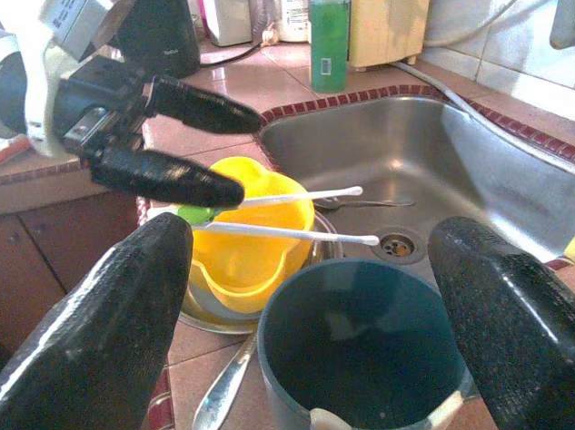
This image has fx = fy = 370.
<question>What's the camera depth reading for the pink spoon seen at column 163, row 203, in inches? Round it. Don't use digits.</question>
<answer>Not in view.</answer>
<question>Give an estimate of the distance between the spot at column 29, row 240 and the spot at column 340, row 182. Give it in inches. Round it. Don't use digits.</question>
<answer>Twenty-seven inches.</answer>
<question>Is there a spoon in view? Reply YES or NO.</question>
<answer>YES.</answer>
